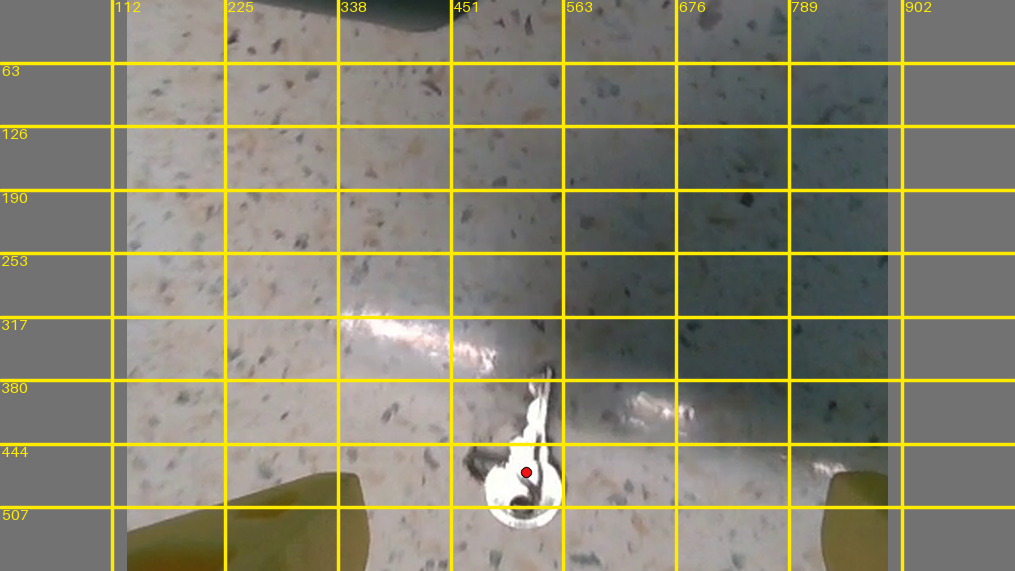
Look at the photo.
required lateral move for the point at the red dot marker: left
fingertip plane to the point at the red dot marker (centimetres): 2.7
